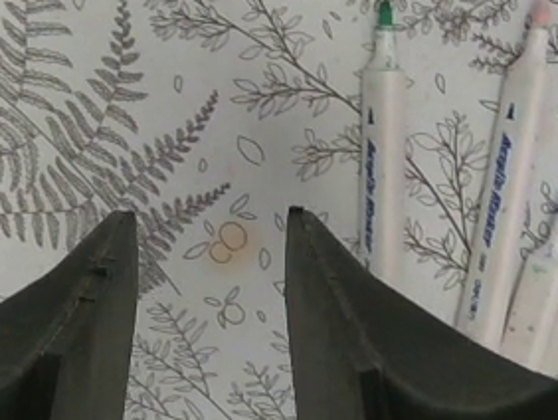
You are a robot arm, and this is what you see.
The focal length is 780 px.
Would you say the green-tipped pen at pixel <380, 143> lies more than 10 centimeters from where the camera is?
yes
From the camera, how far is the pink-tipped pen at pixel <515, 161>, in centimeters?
23.6
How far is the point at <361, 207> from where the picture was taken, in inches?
9.4
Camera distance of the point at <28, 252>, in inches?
9.4
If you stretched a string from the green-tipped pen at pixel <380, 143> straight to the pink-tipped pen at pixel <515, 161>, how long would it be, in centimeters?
4.0
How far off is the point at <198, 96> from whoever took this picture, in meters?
0.232
